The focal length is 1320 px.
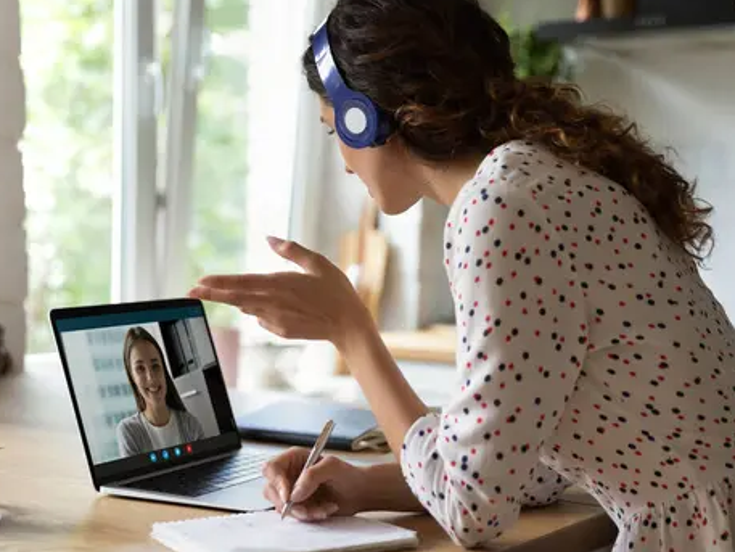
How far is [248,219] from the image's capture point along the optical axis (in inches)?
147

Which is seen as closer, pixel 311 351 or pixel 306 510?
pixel 306 510

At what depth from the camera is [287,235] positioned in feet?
13.0

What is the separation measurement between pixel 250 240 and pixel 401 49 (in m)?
2.35

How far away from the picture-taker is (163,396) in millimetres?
1682

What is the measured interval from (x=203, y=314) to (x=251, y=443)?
21 centimetres

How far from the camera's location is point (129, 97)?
128 inches

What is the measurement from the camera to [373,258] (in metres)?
3.95

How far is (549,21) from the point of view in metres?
3.89

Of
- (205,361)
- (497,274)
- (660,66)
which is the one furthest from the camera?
(660,66)

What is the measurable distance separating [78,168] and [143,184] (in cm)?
21

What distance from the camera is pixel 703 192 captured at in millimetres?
3800

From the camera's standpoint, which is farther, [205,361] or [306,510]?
[205,361]

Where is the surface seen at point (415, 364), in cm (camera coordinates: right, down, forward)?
(13, 24, 359)

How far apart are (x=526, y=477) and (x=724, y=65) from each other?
9.07 feet

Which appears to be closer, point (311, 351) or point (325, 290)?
point (325, 290)

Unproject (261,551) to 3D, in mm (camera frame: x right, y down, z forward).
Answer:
(-100, 259, 1242)

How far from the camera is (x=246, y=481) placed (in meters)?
1.61

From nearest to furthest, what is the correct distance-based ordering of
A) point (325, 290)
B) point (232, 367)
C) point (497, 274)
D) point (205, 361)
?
point (497, 274), point (325, 290), point (205, 361), point (232, 367)

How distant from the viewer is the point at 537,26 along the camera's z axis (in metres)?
3.78

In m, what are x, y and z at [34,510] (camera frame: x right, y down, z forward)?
(-0.37, 0.26, 1.46)

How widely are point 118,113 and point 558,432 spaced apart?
213cm

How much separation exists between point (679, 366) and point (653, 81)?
8.83 ft
